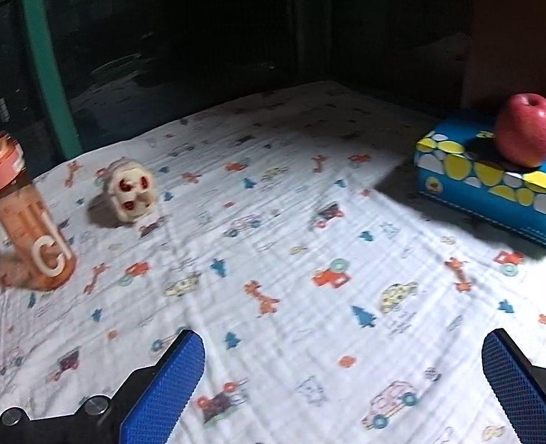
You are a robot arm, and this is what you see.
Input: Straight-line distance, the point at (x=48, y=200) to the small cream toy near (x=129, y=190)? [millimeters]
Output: Straight line: 243 mm.
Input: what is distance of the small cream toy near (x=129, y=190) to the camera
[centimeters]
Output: 46 cm from the camera.
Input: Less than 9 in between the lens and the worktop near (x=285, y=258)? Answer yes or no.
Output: no
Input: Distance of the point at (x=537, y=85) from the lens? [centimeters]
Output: 36 cm or so.
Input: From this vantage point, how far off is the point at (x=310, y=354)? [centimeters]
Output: Maybe 30 cm.
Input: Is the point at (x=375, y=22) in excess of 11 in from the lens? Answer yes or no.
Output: yes
